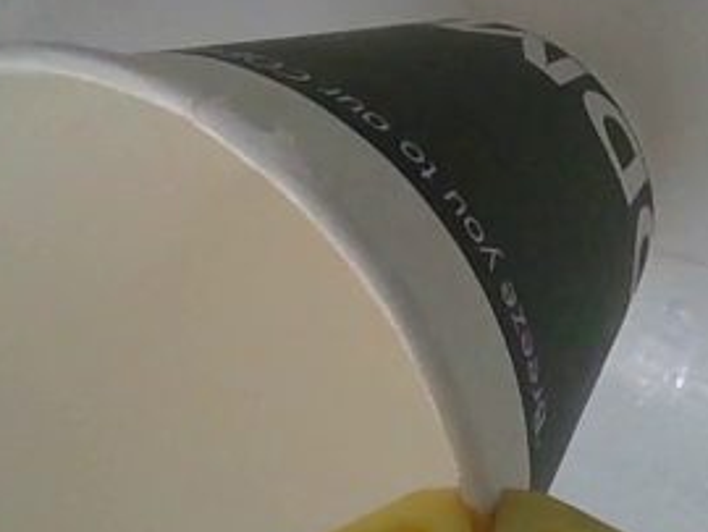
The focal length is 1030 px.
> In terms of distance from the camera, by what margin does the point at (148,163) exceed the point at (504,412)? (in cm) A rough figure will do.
5 centimetres
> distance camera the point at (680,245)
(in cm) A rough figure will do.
20 centimetres
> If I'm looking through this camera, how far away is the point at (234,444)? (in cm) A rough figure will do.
16 centimetres
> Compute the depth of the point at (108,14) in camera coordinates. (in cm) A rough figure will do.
25 centimetres
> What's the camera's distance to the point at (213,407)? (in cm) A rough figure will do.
16 centimetres
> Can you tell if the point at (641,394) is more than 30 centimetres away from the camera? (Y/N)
N
